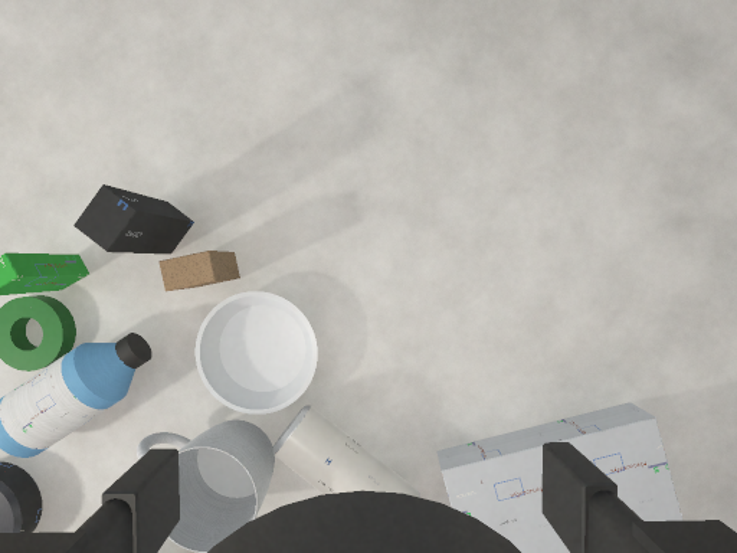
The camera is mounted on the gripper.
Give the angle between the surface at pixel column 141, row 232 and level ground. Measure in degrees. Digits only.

90

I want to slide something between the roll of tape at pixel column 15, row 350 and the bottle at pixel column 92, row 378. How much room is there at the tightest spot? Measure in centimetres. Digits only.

0.6

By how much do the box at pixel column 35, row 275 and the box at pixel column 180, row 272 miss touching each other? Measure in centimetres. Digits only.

10.1

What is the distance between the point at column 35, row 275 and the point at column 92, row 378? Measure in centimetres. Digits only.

9.7

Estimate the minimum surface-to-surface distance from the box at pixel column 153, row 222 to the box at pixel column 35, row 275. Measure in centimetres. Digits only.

6.7

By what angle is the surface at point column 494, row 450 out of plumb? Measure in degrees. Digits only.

1

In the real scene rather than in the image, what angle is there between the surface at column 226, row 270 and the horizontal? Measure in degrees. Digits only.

90

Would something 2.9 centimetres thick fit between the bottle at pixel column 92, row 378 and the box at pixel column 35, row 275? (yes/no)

yes

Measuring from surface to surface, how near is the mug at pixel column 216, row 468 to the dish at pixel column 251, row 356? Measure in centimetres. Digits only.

1.4

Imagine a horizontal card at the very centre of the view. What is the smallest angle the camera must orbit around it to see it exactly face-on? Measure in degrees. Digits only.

3

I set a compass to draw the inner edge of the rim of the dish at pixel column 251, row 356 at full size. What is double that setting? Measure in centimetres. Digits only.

10.4

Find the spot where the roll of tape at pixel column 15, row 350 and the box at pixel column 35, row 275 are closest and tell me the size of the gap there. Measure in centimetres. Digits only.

1.1

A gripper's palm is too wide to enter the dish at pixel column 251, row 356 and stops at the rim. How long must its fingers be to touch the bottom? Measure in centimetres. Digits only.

2.2

